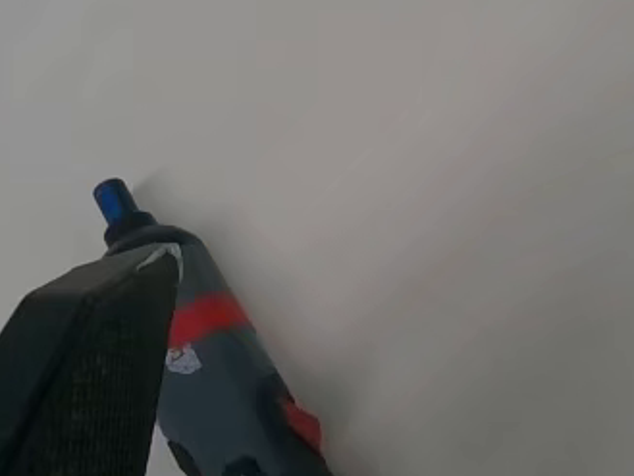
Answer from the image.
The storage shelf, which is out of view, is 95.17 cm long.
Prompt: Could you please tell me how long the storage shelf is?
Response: The storage shelf is 95.17 cm long.

Prompt: At what distance from the camera does the spot at pixel (114,336) appear in mm?
Response: 81 millimetres

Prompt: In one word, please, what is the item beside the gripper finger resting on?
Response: Surface

Prompt: Of the spot at pixel (236,349) and the spot at pixel (2,428), which lies nearer to the camera?
Response: the spot at pixel (2,428)

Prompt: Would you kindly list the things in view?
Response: A dark grey and red tool, a black gripper finger and a pale surface.

Prompt: The spot at pixel (453,345) is how far from the camera in mm?
Response: 204 millimetres

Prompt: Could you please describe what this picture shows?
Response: A dark grey handheld tool with red markings and a blue-and-black tip lies on a plain, pale surface, with a black gripper finger reaching in from the left.

Prompt: How far is the screwdriver @ (253,475) located from the spot at pixel (453,345) in mm?
Response: 65 millimetres

